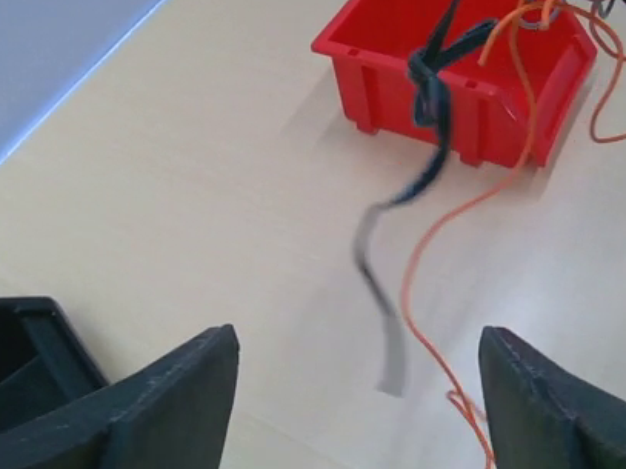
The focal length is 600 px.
Between the surface at <625, 246> and the surface at <0, 171>, the one more in the foreground is the surface at <625, 246>.
Measured from the camera, the surface at <143, 343> is 16.4in away.
The range from the camera to the surface at <296, 331> is 15.7in.
